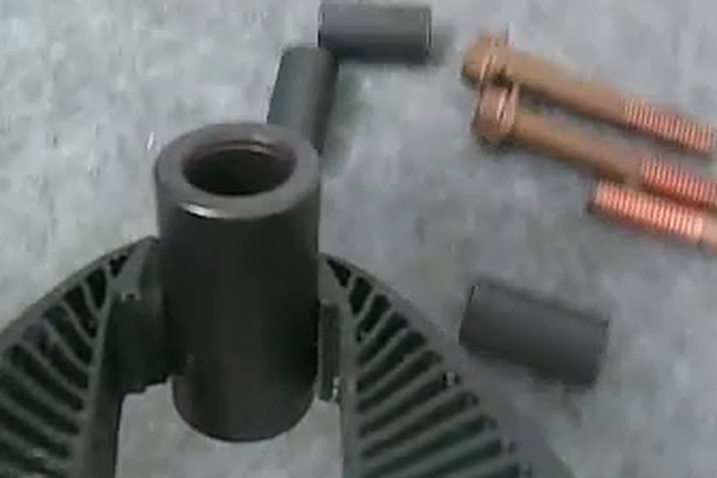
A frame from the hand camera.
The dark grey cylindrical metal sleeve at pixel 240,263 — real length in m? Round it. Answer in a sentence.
The actual length of the dark grey cylindrical metal sleeve at pixel 240,263 is close to 0.04 meters.
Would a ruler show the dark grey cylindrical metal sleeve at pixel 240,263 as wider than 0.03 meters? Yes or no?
No.
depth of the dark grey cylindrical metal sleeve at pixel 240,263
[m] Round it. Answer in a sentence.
From where the picture was taken, the dark grey cylindrical metal sleeve at pixel 240,263 is about 0.11 meters away.
